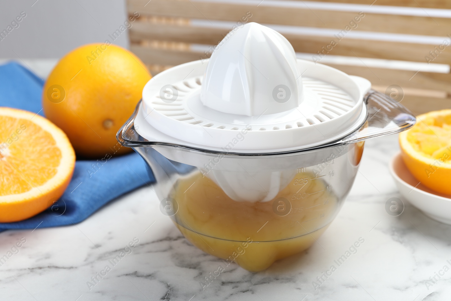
[request] Distance, the whole orange seen at (94, 96) to the juicer strainer lid seen at (252, 99)?
[reply] Just about 14.8 cm.
[request] Along the viewing direction, how far away is the juicer strainer lid seen at (252, 99)?
[reply] It's roughly 36.5 cm from the lens.
[request] How far is the surface at (191, 213) away from the surface at (366, 216)?
[reply] Around 13.5 cm.
[request] The surface at (212, 12) — depth?
[reply] It's about 57.4 cm away.
[request] Which has the larger distance to the camera, the surface at (191, 213) or the whole orange seen at (94, 96)?
[reply] My answer is the whole orange seen at (94, 96).
[request] From where this photo was taken, how far away is the surface at (366, 216)?
[reply] Approximately 42.7 cm.
[request] Find the depth of the surface at (106, 168).
[reply] Approximately 46.0 cm.
